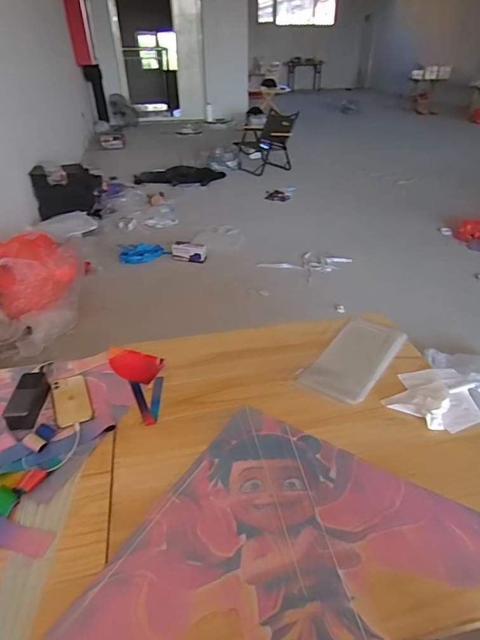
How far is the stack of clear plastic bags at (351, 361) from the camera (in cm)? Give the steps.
Edges: (377, 323), (324, 396)
Real size across the line of sight: about 23.4 cm
Apparent size = sqrt((377 - 324)^2 + (396 - 323)^2) = 90 px
Focal length: about 410 px
Depth = focal length * real size / apparent size = 410 * 23.4 / 90 = 106.6 cm
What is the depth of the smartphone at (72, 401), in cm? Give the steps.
Edges: (65, 378), (77, 424)
Real size across the line of sight: about 11.1 cm
Apparent size = sqrt((77 - 65)^2 + (424 - 378)^2) = 48 px
Depth = focal length * real size / apparent size = 410 * 11.1 / 48 = 94.8 cm
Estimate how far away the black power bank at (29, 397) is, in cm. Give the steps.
Edges: (41, 370), (13, 431)
Real size across the line of sight: about 15.1 cm
Apparent size = sqrt((41 - 13)^2 + (431 - 370)^2) = 67 px
Depth = focal length * real size / apparent size = 410 * 15.1 / 67 = 92.4 cm
